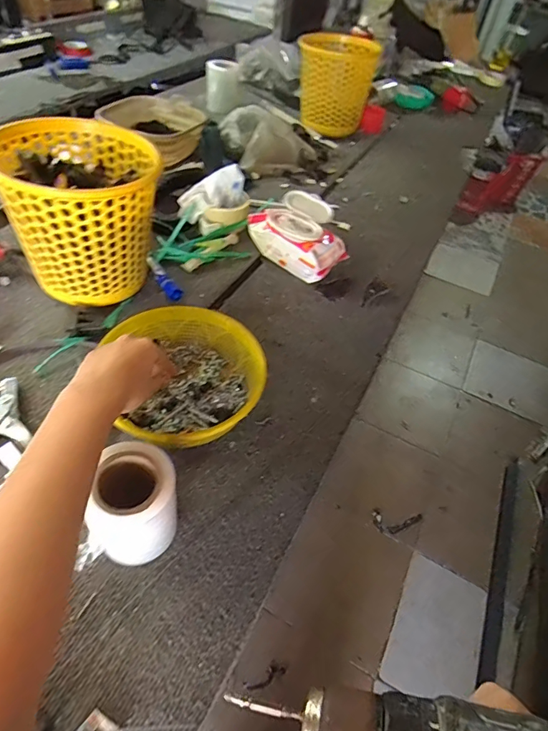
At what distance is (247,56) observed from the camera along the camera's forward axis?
4.774 feet

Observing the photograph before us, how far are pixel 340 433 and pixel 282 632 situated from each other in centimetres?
112.2

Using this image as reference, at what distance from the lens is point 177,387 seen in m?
0.531

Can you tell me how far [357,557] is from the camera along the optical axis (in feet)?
5.028

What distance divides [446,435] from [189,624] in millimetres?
1852

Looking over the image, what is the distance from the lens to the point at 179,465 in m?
0.490

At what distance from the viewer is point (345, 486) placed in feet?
5.614

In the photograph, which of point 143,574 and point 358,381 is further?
point 358,381

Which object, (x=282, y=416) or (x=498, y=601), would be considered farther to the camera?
(x=498, y=601)

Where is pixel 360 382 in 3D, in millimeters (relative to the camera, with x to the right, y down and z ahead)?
(124, 24, 614)

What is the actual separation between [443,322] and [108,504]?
102.45 inches

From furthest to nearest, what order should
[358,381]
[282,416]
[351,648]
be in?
1. [351,648]
2. [358,381]
3. [282,416]

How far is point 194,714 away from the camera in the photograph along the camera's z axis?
35.1 cm

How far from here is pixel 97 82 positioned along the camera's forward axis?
175.2 centimetres

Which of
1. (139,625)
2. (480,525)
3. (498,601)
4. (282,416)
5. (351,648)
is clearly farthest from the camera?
(480,525)

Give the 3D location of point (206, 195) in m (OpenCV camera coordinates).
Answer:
(-0.126, -0.319, 0.805)

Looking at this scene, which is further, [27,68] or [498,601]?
[27,68]

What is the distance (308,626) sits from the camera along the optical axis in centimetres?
138.3

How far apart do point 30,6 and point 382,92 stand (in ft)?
5.769

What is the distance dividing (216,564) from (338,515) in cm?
127.7

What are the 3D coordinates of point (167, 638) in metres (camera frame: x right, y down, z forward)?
(-0.095, 0.243, 0.381)

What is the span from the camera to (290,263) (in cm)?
74.7

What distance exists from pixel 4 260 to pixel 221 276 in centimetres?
33.7
